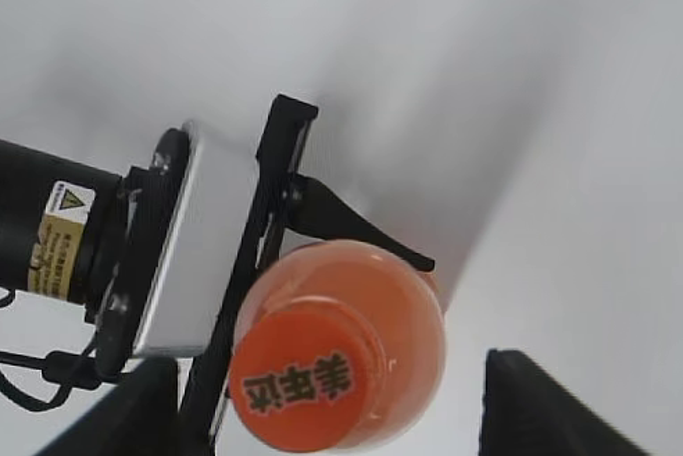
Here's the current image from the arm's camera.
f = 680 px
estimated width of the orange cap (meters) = 0.030
